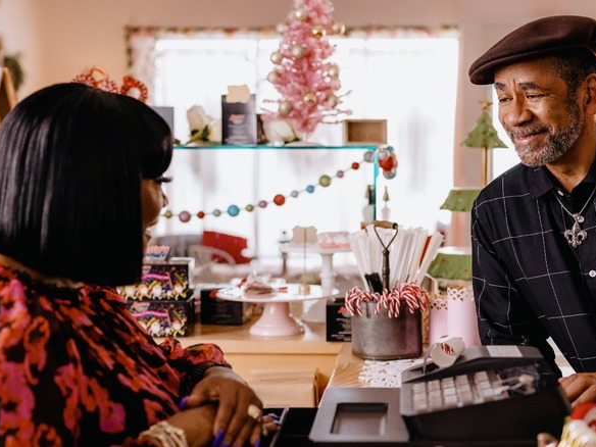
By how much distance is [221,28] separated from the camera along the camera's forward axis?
6680 mm

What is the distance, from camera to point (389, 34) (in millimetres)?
6547

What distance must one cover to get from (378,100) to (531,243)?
16.9ft

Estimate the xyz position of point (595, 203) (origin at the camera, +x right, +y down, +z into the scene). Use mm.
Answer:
(580, -39, 1558)

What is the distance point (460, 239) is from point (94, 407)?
224 inches

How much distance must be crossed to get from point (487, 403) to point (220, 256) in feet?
6.61

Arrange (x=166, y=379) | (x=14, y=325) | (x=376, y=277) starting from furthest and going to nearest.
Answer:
(x=376, y=277) > (x=166, y=379) > (x=14, y=325)

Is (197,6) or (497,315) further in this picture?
(197,6)

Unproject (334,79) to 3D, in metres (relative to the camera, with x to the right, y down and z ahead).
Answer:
(0.14, -0.56, 3.11)

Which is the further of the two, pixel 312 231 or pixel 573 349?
pixel 312 231

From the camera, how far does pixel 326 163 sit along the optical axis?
8.14 feet

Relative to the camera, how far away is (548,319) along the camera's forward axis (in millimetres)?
1576

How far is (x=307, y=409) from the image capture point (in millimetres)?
1148

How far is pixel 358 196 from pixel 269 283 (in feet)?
1.28

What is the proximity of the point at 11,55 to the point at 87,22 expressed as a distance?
2.75 ft

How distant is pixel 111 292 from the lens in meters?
1.21

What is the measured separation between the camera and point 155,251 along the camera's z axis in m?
2.35

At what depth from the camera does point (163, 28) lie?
6.70 meters

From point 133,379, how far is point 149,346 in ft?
0.48

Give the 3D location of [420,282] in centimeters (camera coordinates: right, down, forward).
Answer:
(32, 15, 206)

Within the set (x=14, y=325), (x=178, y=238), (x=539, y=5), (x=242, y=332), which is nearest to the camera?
(x=14, y=325)

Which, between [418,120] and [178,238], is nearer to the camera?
[178,238]

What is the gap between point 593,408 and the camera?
0.79 m
